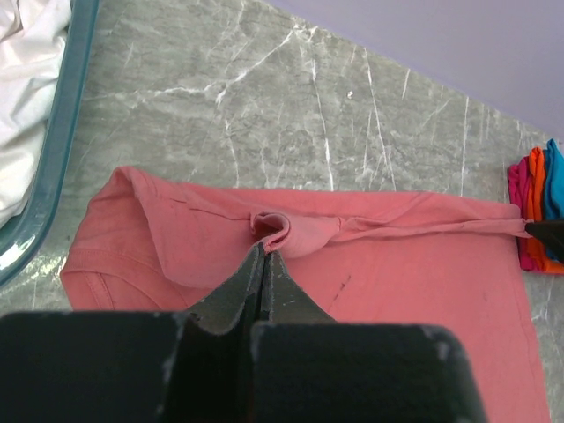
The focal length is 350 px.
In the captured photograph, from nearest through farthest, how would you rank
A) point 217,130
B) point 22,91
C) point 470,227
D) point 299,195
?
point 22,91 < point 217,130 < point 299,195 < point 470,227

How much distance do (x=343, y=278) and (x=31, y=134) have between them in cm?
31.9

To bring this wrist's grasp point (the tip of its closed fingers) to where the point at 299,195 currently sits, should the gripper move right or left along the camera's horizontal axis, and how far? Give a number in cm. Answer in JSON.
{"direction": "right", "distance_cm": 2.7}

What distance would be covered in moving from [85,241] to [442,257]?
0.441m

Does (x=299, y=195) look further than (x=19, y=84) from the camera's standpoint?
Yes

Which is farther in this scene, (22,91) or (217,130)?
(217,130)

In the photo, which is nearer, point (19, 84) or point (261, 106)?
point (19, 84)

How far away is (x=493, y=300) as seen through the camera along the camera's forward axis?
52.2cm

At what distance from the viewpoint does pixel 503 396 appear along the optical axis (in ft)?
1.597

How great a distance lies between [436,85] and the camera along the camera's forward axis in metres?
0.576

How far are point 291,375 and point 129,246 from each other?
0.958 ft

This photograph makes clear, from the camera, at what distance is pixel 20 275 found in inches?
10.11

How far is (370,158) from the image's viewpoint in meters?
0.462

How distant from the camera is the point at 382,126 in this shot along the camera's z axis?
489 mm

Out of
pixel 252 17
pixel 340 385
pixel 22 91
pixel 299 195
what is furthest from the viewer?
pixel 252 17

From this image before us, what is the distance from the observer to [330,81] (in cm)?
45.8

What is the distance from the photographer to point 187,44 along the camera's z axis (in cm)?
36.6

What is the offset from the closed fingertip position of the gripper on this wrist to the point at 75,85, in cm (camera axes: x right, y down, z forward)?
(-13.1, -10.3, 7.8)

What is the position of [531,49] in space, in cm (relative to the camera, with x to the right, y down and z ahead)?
(37.4, -24.4, 50.8)

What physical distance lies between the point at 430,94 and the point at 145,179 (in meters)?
0.478

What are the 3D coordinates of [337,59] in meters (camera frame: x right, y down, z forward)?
(0.078, -0.212, 0.473)

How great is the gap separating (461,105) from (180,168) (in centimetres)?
51.4

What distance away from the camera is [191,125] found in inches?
13.75

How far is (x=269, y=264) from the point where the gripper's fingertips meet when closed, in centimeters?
2.9

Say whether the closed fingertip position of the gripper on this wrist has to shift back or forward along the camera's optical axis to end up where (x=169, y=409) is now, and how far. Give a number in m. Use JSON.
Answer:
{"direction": "back", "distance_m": 0.115}

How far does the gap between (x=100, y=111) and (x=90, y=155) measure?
43mm

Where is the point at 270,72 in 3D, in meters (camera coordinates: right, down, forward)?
(-0.012, -0.169, 0.413)
